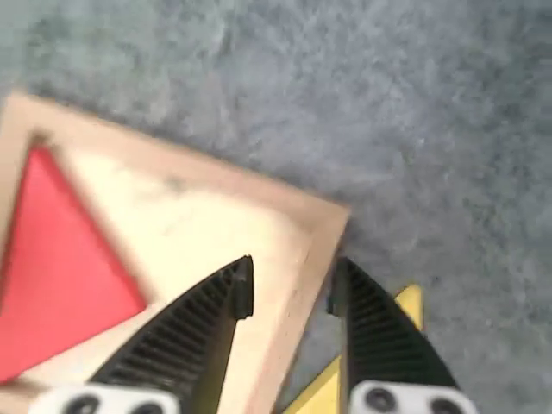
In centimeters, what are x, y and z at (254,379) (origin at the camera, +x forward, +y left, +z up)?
(15.9, 1.2, -7.0)

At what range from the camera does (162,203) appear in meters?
0.146

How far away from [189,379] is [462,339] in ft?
0.418

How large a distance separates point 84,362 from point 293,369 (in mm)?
85

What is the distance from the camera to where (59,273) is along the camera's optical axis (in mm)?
144

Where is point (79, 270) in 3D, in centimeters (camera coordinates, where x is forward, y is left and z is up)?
(14.4, 7.5, -2.3)

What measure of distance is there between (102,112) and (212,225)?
0.057 m

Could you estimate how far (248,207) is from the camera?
0.147 m

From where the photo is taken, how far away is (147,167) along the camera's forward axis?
14.2cm

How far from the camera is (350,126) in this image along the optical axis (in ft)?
0.478

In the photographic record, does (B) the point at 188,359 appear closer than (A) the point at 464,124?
Yes

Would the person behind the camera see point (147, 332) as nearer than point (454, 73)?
Yes

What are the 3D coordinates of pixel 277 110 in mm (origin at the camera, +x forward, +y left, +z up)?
(144, 3, 36)

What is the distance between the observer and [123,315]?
0.145 m

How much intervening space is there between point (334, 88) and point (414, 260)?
7.4 centimetres

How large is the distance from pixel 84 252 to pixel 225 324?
0.072m

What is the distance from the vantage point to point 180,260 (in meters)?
0.150

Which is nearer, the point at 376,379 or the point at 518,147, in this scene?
the point at 376,379

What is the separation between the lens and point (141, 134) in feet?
0.464

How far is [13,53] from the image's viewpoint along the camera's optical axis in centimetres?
13.8

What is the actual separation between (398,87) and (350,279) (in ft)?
0.243
